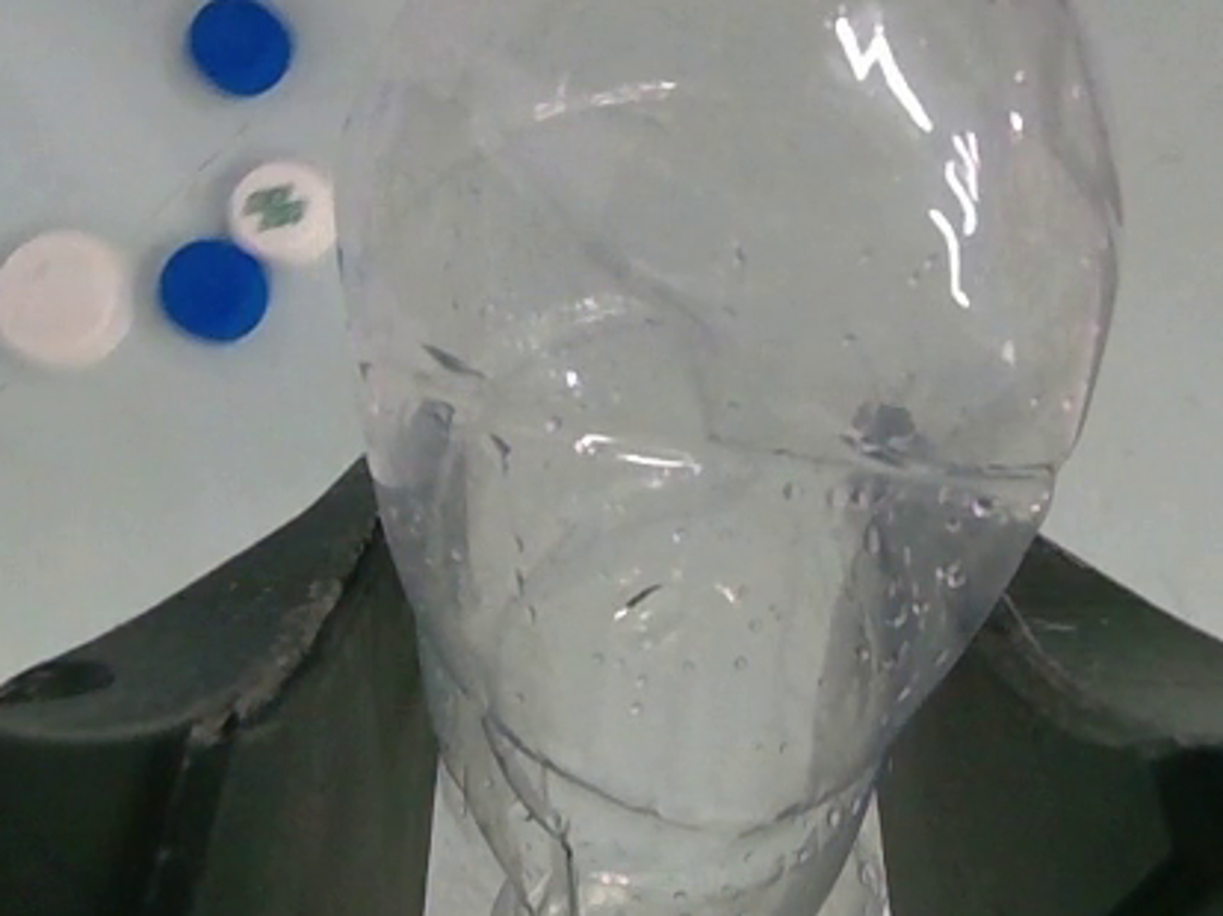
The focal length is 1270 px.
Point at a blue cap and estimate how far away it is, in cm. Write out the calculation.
Position in the image: (217, 294)
Opposite edges: (176, 251), (253, 329)
Span in pixels = √((253 − 176)² + (329 − 251)²) = 110 px
True span ≈ 3.3 cm
Distance = focal length × true span / span in pixels = 1270 × 3.3 / 110 = 38.1 cm
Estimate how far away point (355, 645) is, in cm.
8.6
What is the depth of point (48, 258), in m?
0.38
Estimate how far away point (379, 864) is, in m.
0.09
